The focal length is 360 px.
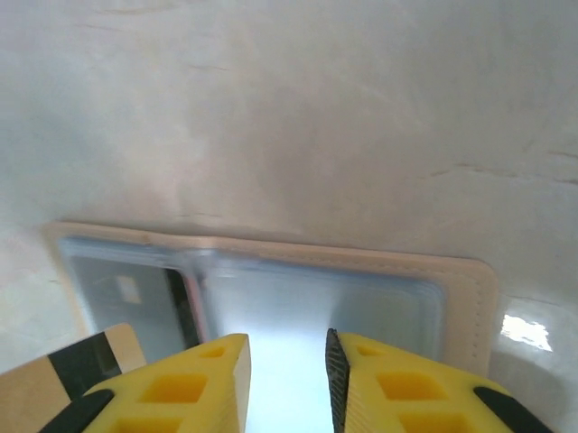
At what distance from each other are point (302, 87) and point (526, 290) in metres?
0.067

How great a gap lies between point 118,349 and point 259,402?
54 millimetres

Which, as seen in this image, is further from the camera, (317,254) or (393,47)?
(317,254)

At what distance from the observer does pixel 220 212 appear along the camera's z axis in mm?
105

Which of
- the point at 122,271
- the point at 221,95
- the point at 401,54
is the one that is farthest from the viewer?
the point at 122,271

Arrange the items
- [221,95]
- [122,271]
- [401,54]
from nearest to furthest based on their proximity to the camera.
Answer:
[401,54] < [221,95] < [122,271]

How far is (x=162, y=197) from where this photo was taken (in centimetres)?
11.3

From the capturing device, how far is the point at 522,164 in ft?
0.223

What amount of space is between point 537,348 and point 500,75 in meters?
0.061

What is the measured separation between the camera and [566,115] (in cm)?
6.2

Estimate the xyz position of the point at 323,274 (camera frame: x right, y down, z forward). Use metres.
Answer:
(0.011, 0.016, 0.097)

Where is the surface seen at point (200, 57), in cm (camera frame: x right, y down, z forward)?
(-2.1, -4.0, 8.9)

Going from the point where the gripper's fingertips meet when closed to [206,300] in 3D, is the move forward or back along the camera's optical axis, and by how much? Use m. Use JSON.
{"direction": "forward", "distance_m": 0.021}

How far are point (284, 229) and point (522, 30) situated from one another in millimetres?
66

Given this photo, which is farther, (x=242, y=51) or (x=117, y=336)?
(x=117, y=336)

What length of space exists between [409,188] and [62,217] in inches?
5.22

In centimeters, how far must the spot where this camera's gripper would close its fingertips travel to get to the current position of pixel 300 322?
1.5

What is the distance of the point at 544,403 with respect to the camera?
3.33 inches

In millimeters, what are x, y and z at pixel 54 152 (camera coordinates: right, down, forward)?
(-84, -24, 128)

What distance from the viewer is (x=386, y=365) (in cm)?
7.2

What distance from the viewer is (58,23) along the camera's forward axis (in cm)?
10.4

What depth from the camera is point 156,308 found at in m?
0.123

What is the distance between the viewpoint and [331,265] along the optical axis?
0.095 meters

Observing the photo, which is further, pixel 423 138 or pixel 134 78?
pixel 134 78

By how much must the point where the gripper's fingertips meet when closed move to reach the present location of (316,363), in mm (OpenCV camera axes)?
(8, 11, 18)

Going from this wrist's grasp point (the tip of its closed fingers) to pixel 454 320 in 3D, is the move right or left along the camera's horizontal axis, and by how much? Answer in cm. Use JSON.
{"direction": "right", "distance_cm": 4.0}

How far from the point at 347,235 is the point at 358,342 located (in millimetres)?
26
